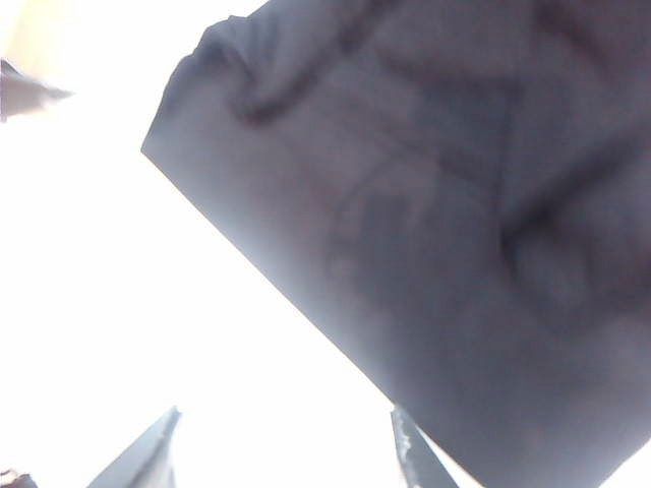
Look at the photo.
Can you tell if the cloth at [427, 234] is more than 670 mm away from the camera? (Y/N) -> N
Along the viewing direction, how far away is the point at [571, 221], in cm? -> 24.4 cm
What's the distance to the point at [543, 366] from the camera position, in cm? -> 24.5 cm
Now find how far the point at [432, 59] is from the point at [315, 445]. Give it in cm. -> 28.5 cm
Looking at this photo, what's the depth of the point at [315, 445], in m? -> 0.338 m
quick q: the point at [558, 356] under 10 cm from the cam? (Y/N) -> N
